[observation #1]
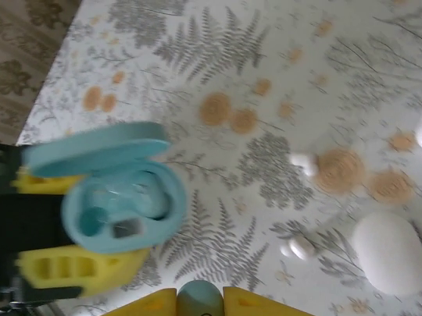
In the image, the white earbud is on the right.
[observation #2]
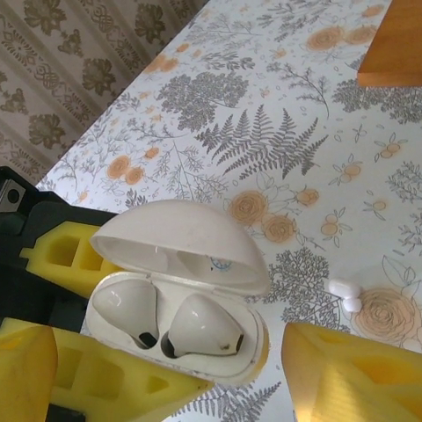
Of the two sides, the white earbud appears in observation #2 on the left.
